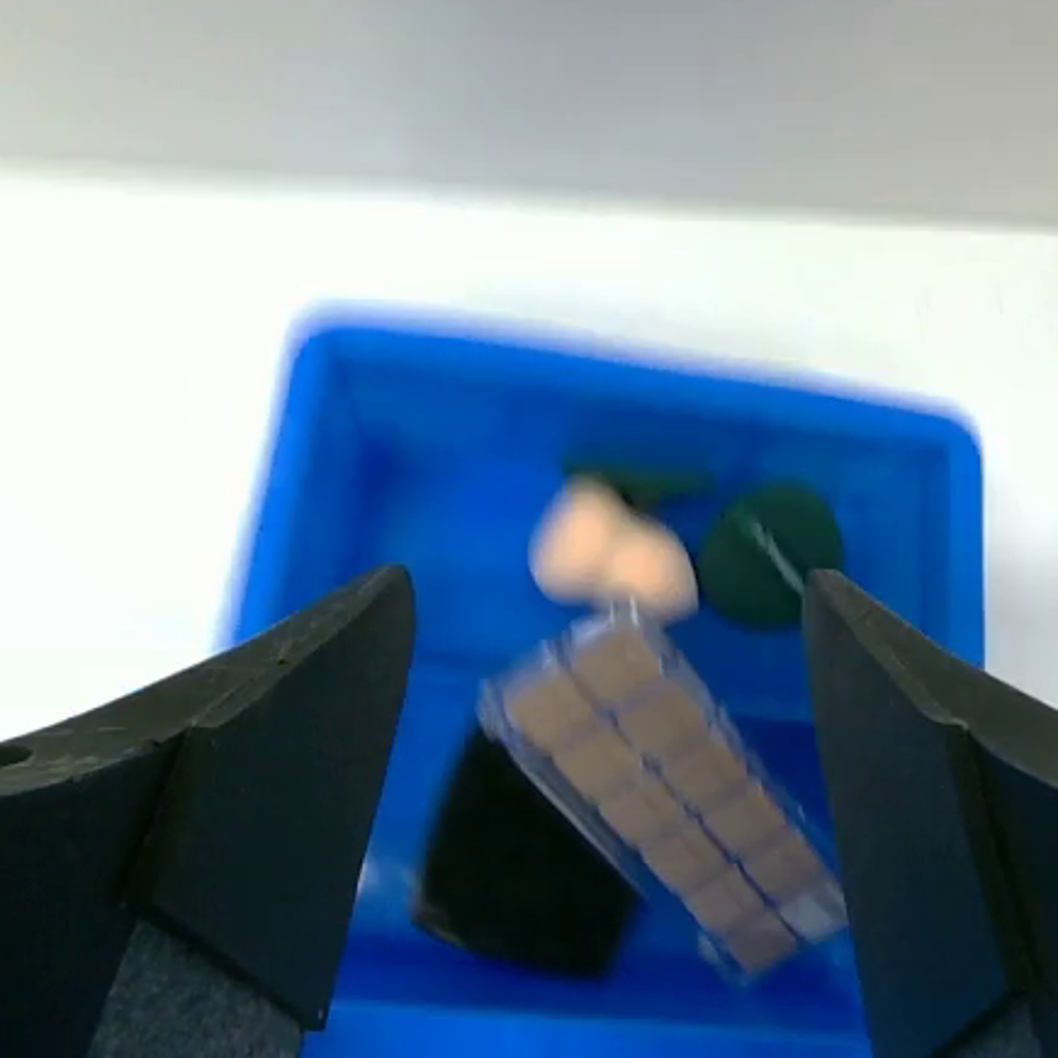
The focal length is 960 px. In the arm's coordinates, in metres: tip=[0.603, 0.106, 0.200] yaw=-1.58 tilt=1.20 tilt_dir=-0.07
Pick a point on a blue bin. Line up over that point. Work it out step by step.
Blue bin: pixel (421, 443)
Going straight down, the gripper lands at: (554, 669)
Offset right in the picture ≈ -0.044 m
Offset up in the picture ≈ 0.083 m
Picture right, in the arm's axes = (cos(yaw), sin(yaw)) = (cos(-1.58), sin(-1.58)) = (-0.009, -1.000)
Picture up, in the arm's axes = (-sin(yaw), cos(yaw)) = (1.000, -0.009)
Move = offset right × picture right + offset up × picture up = -0.044 × (-0.009, -1.000) + 0.083 × (1.000, -0.009) = (0.083, 0.043) m
New position = tip + move = (0.603, 0.106) + (0.083, 0.043) = (0.686, 0.149) m
Distance to move = √(0.083² + 0.043²) = 0.093 m
Lined up before moving (within 0.02 m)? 0.093 ≥ 0.02, so no
